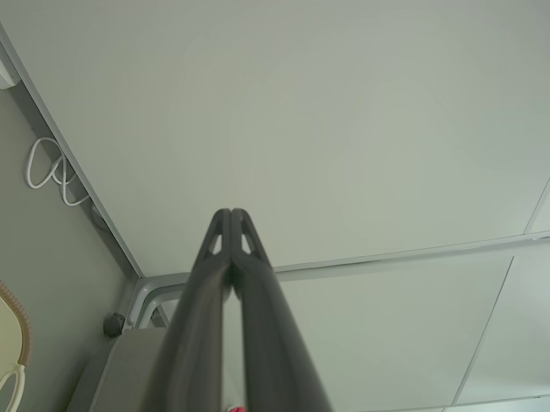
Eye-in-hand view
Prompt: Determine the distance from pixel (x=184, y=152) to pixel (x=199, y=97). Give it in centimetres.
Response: 13.3 centimetres.

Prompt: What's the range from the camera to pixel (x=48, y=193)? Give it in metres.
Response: 0.609 metres.

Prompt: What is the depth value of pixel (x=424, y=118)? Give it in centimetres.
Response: 64.8 centimetres.

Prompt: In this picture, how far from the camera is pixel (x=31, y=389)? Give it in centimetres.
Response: 48.1 centimetres.

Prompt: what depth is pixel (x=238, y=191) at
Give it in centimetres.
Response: 70.4 centimetres.

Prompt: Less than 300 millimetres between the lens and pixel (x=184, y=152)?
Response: No.

